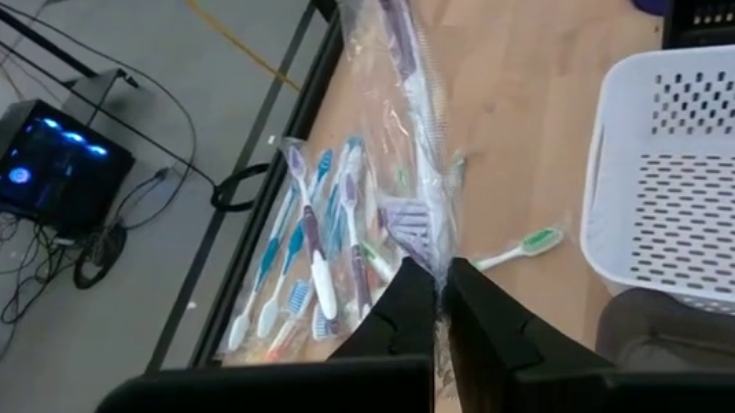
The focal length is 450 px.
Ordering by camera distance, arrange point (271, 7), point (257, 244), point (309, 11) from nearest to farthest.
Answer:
point (257, 244) → point (309, 11) → point (271, 7)

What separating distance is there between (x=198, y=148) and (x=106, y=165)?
519 mm

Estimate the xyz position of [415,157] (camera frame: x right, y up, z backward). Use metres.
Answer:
(0.013, 0.013, -0.114)

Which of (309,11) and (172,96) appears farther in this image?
(172,96)

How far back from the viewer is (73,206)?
210.7 centimetres

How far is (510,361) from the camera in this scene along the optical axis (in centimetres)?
6.1

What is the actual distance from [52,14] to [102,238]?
2967 millimetres

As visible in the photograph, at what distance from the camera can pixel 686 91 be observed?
10.44 inches

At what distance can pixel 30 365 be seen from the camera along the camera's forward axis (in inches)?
77.02

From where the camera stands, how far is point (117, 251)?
6.578 feet

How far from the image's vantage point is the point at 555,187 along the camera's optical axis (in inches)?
13.20

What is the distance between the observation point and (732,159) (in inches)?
11.06

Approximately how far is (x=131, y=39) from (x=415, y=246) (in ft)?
11.342

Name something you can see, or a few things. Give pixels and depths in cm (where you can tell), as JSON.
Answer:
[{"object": "clear wrapper", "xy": [408, 110]}, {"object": "white tray", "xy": [724, 179], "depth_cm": 27.9}]

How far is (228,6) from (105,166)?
43.88 inches

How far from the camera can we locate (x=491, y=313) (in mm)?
75

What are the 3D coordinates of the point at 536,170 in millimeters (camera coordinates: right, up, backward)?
(136, 29, -349)

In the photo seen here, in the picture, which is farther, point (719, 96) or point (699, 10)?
point (699, 10)
